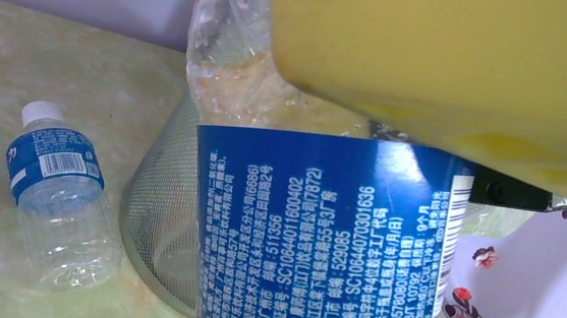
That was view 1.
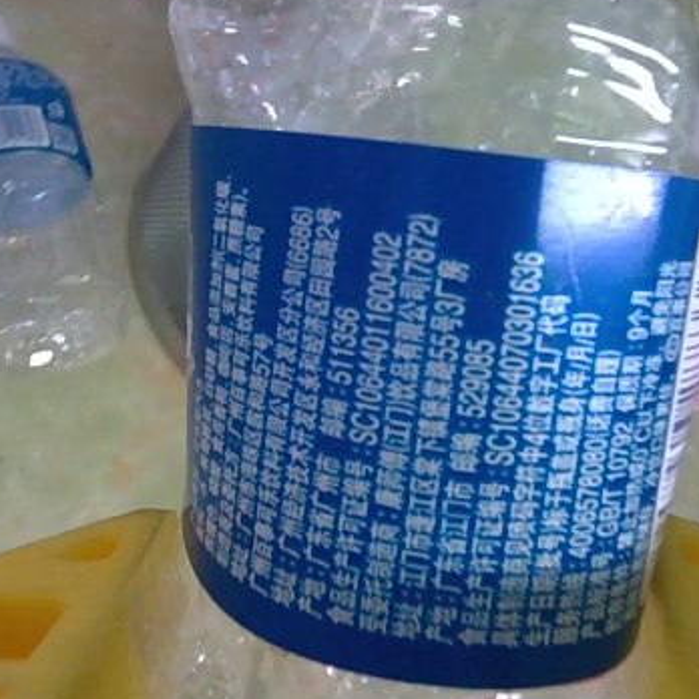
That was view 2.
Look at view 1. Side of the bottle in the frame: left.
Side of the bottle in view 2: left.
